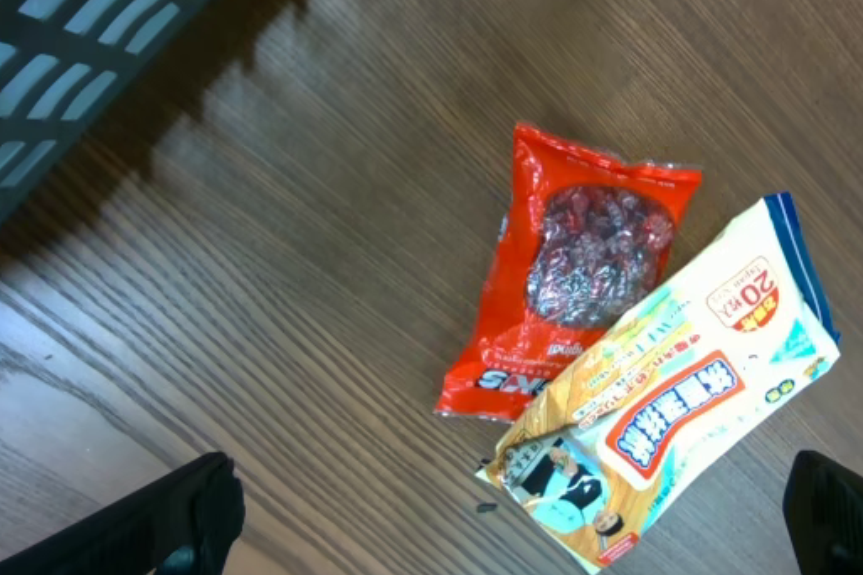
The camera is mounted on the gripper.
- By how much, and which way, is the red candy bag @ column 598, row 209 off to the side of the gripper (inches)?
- For the fingers to line up with the red candy bag @ column 598, row 209, the hand should shift 1.7 in right.
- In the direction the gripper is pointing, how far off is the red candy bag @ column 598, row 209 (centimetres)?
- The remaining forward travel before the fingers are even with the red candy bag @ column 598, row 209 is 19.5 cm.
